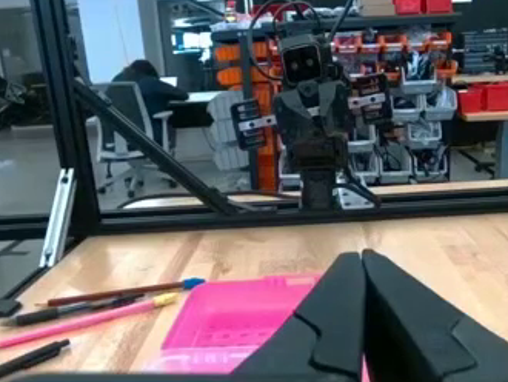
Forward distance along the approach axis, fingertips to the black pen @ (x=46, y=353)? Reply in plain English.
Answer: Still 26.9 centimetres.
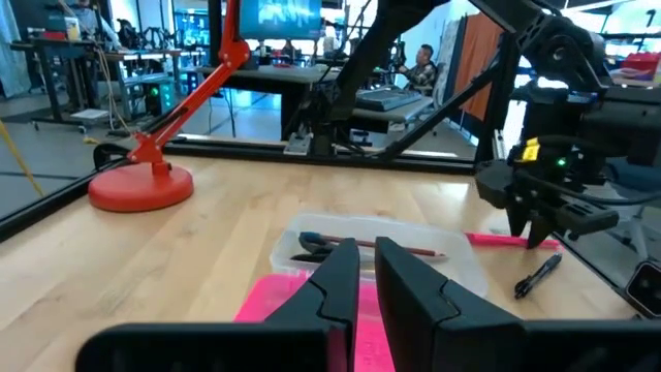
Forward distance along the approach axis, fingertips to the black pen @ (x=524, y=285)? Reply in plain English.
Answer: Still 22.8 centimetres.
